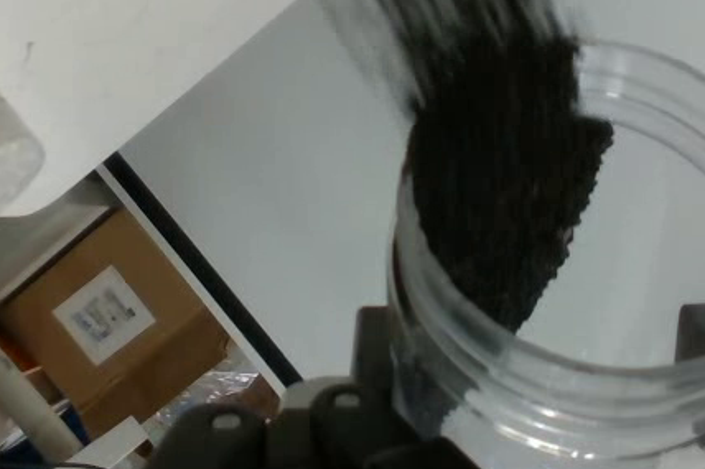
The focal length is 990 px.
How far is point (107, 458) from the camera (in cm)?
110.8
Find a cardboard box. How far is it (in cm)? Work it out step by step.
Position in the image: (112, 321)
Edge pixels: (59, 261), (172, 396)
Apparent size = √((172 - 59)² + (396 - 261)²) = 176 px
Actual size ≈ 24.0 cm
Depth = focal length × actual size / apparent size = 990 × 24.0 / 176 = 135.0 cm
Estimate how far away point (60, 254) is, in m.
1.348
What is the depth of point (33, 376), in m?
1.384
